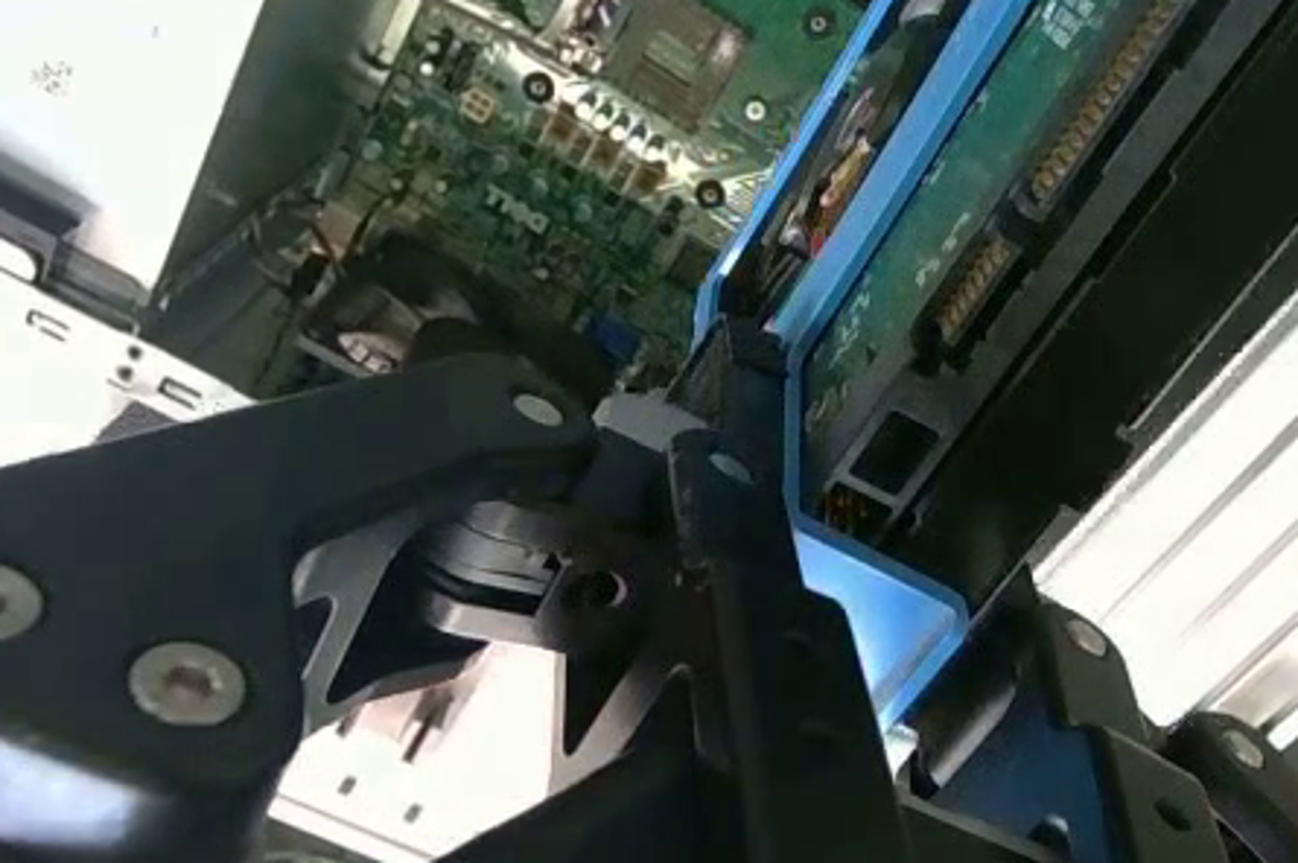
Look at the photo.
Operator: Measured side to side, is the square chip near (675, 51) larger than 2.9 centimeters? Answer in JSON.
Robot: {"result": true}
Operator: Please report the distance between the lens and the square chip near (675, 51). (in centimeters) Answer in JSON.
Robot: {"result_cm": 41.9}
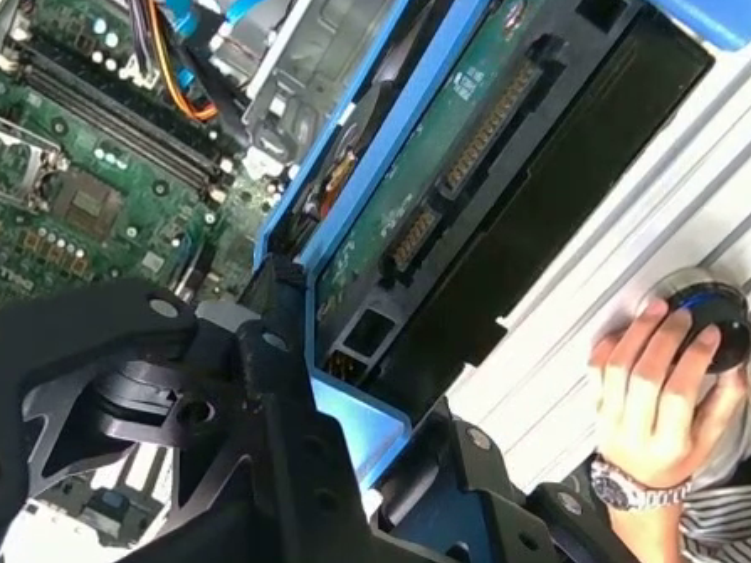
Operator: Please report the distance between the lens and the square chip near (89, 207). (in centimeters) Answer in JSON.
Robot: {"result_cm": 46.1}
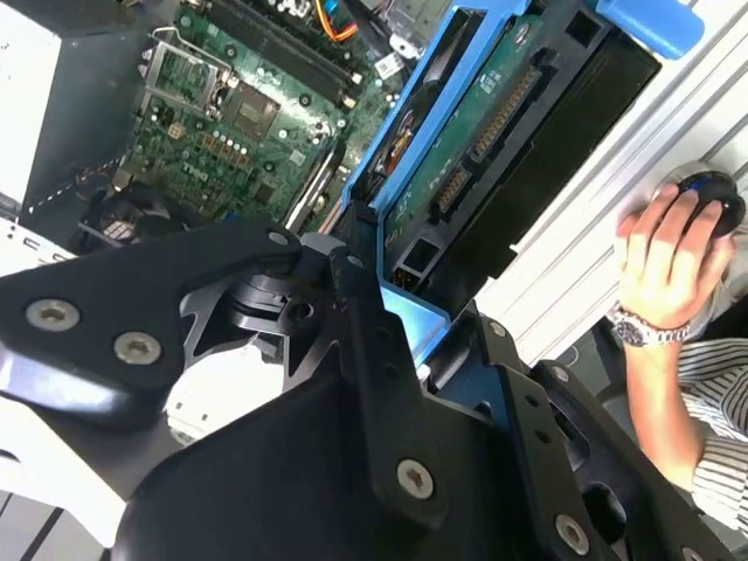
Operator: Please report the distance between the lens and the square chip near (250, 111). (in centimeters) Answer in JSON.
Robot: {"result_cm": 42.9}
